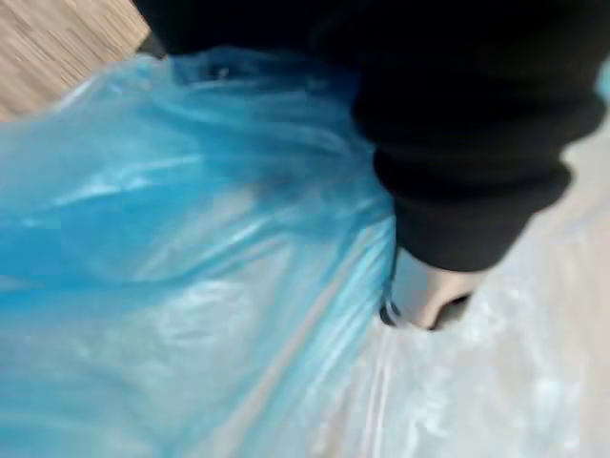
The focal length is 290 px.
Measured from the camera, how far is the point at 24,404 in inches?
5.10

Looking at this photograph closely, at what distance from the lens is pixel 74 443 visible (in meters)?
0.131

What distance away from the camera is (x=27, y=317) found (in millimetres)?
135

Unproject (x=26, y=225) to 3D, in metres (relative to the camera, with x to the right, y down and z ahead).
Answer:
(-0.144, -0.006, 0.143)

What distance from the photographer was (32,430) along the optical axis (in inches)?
5.03

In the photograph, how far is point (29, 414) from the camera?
0.129 meters

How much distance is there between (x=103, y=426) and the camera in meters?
0.136

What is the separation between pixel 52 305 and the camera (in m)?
0.138

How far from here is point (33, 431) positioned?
0.128 m

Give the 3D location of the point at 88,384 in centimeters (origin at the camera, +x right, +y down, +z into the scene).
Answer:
(-10.8, 7.0, 13.7)

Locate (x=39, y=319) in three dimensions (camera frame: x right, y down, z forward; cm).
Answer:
(-13.1, 3.9, 13.6)

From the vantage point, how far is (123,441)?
0.136m
